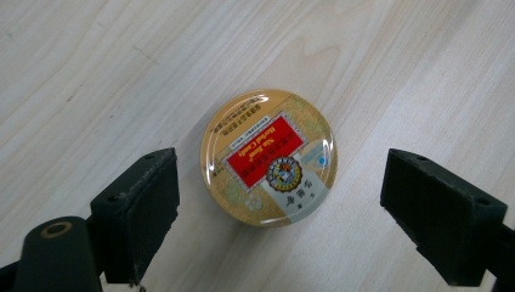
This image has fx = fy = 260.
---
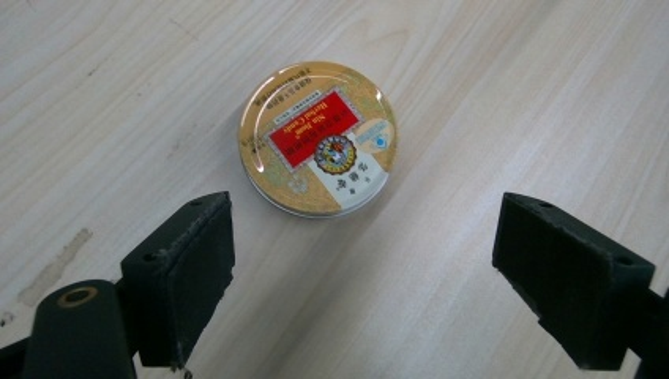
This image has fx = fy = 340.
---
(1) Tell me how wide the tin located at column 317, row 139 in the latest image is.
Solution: 68 millimetres.
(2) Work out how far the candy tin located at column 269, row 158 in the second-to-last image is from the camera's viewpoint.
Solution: 132 millimetres.
